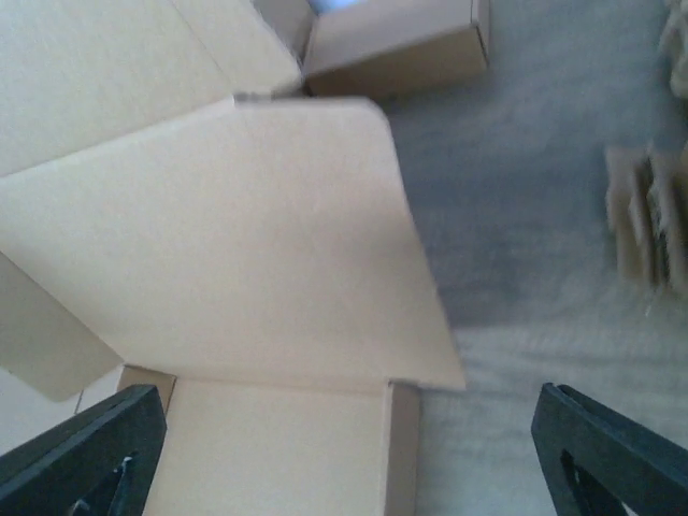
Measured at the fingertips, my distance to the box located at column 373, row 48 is 39.0 centimeters.
